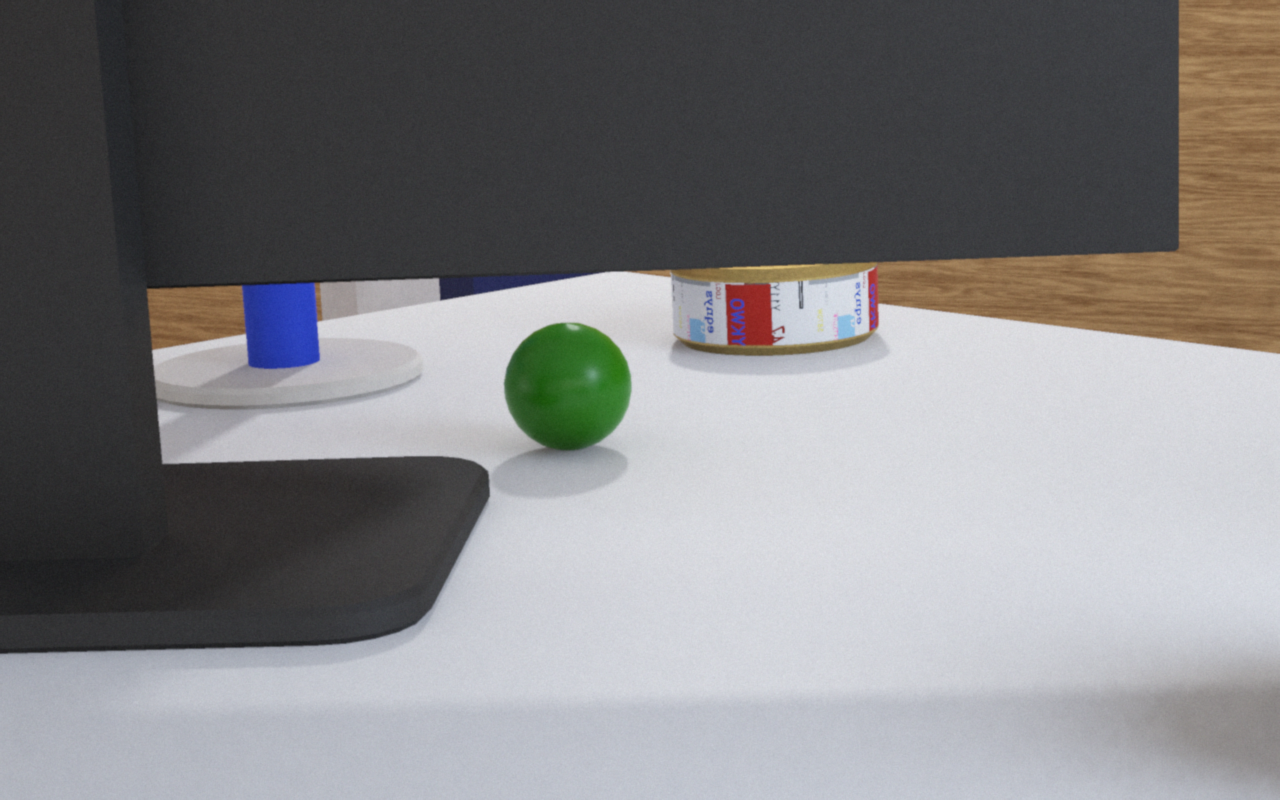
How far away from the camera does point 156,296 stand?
4.609 metres

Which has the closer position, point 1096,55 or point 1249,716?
point 1249,716

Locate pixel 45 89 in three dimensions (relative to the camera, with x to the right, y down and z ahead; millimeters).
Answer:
(-155, -81, 616)

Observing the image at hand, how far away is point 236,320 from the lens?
4.508 meters

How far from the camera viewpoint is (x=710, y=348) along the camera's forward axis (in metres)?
0.948

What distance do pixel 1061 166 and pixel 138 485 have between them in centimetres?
26.2

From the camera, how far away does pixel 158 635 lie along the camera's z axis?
0.586 meters

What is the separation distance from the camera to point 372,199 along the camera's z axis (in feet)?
2.109

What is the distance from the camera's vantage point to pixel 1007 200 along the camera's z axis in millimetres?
632

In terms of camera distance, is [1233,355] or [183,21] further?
[1233,355]

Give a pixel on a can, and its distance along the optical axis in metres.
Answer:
[775, 308], 0.932 metres

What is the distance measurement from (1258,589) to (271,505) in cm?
28.1

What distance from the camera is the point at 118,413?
63.2 centimetres

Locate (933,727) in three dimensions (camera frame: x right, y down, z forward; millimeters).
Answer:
(63, 70, 508)

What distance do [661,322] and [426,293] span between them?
1861 millimetres

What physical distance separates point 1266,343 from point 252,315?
272.6 centimetres

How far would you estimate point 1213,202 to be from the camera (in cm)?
343.0
